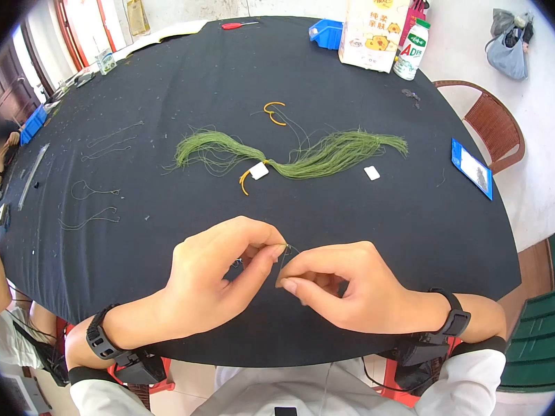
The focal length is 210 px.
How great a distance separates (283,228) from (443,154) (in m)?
0.340

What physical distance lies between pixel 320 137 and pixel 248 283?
24.1cm

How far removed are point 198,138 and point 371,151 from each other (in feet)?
0.867

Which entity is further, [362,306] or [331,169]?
[331,169]

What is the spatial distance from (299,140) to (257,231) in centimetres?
20.3

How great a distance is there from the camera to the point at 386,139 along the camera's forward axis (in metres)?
0.309

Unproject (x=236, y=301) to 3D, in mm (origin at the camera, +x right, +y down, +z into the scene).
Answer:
(-29, 66, 138)

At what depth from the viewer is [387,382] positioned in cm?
38.4

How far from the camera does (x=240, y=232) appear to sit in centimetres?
12.7

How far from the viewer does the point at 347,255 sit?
144 millimetres

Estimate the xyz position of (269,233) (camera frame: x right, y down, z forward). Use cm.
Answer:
(-0.5, 1.7, 14.4)

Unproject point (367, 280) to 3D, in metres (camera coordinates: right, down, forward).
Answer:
(0.063, 0.051, 0.133)

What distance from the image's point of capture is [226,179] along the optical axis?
0.265 m

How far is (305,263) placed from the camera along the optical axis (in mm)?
157

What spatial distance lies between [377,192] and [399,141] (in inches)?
4.85

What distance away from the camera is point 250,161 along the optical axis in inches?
10.92

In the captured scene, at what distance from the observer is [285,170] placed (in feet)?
0.892

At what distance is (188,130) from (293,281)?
281 mm

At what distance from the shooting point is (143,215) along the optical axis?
23.8 centimetres
